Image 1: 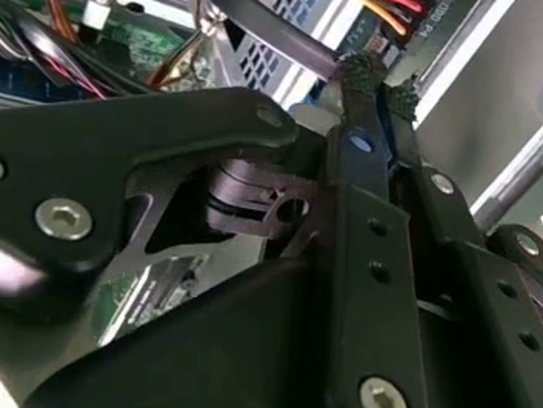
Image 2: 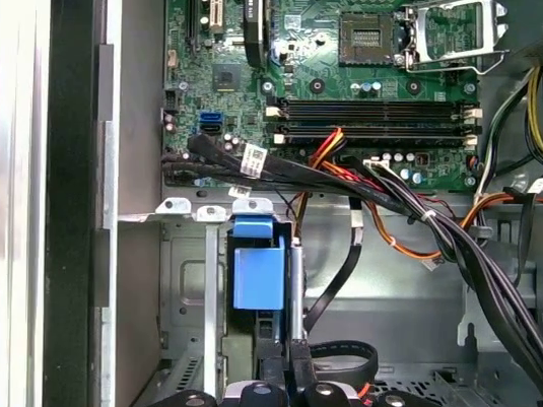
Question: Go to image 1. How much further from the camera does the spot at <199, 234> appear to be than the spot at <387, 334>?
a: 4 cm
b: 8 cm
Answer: a

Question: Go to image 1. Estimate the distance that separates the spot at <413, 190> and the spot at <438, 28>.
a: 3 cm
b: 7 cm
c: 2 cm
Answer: b

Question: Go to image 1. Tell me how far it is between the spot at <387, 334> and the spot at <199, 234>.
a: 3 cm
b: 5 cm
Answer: b

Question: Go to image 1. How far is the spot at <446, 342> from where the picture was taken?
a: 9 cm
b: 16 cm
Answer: a

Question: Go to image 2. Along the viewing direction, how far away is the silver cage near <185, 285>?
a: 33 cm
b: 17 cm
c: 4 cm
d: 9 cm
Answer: a

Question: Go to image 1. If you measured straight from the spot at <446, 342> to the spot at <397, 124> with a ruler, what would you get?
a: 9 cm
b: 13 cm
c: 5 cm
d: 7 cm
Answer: d

